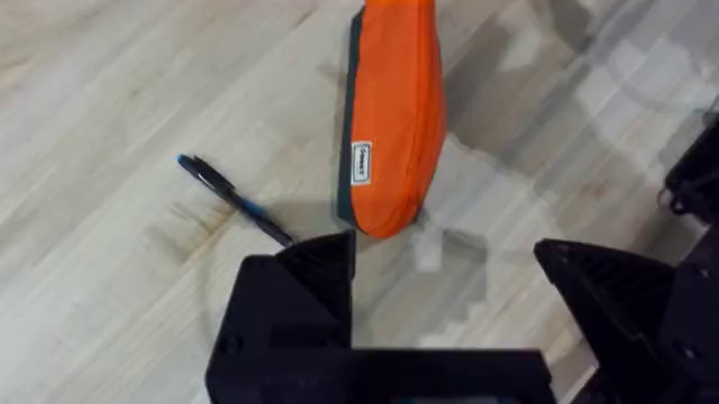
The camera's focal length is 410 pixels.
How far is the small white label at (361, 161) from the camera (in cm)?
34.3
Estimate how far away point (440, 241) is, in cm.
39.4
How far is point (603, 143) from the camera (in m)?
0.41
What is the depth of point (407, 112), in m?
0.31
